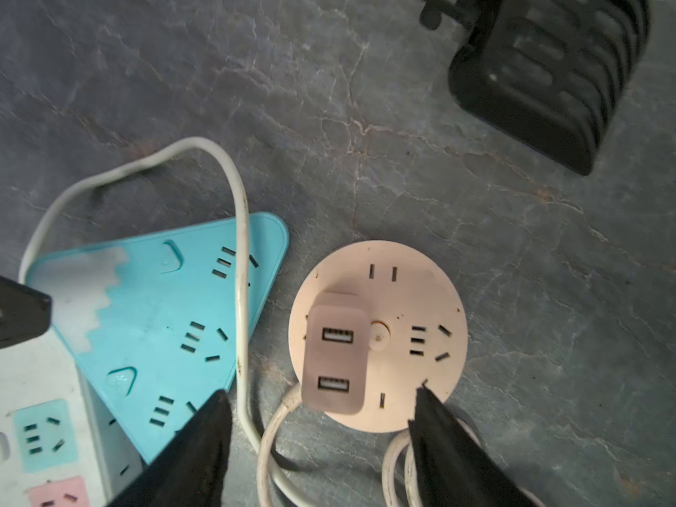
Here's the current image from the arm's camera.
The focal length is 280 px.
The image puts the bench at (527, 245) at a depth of 19.7 centimeters.
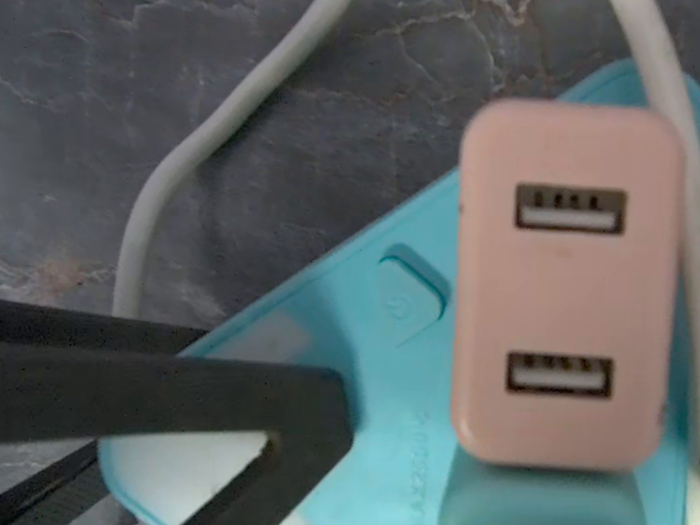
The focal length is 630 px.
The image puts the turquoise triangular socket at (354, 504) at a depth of 12.7 centimeters.
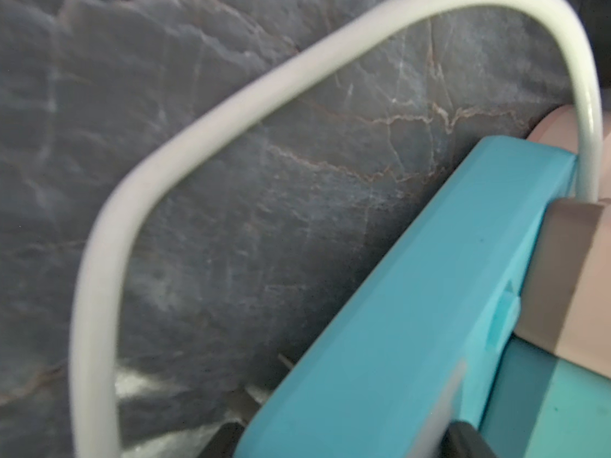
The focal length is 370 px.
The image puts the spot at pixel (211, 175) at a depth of 8.2 centimeters.
